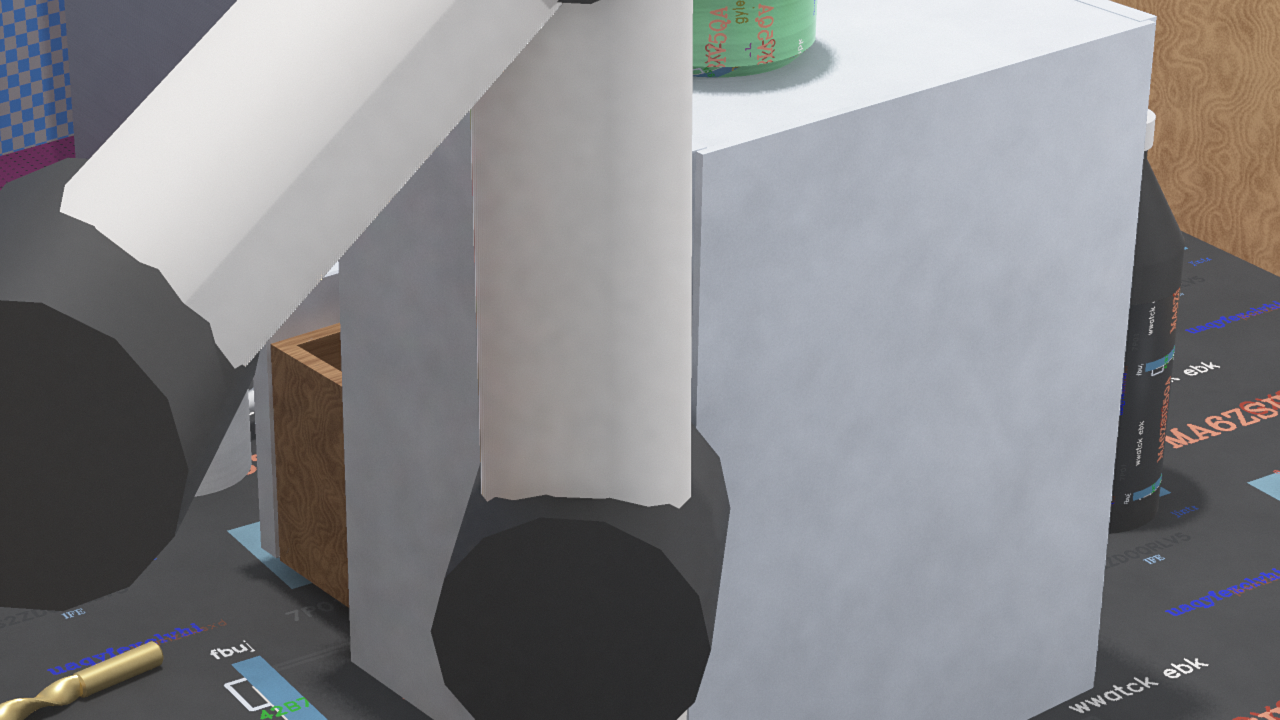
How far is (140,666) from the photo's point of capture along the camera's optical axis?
4.009 ft

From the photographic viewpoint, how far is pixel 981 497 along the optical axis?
3.722 feet

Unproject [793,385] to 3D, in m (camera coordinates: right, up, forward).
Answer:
(0.055, -0.009, 1.040)

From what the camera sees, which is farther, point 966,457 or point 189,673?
point 189,673

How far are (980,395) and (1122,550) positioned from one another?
255 millimetres

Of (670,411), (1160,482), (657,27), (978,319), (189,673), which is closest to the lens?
(657,27)

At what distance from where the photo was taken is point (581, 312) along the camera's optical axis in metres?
0.895

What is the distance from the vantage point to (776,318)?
1.023 metres

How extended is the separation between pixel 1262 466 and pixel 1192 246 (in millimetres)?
276

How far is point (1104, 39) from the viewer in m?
1.088

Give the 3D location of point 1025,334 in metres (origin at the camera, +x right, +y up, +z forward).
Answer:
(0.148, 0.010, 1.118)

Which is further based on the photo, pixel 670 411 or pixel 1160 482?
pixel 1160 482

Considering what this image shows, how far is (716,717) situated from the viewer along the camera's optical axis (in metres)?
1.075

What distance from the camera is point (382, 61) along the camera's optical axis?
31.19 inches

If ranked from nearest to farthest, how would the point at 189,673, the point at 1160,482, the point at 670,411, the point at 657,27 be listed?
1. the point at 657,27
2. the point at 670,411
3. the point at 189,673
4. the point at 1160,482

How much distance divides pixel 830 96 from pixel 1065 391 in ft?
0.622

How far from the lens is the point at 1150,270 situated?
4.262 feet

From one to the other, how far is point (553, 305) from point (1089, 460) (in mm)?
352

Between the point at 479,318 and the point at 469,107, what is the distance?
0.110 m

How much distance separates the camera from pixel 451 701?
1184 mm

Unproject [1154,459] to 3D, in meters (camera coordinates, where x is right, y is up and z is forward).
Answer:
(0.238, -0.046, 1.349)

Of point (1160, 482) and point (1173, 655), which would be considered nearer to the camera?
point (1173, 655)

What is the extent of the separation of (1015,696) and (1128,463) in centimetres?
18.5
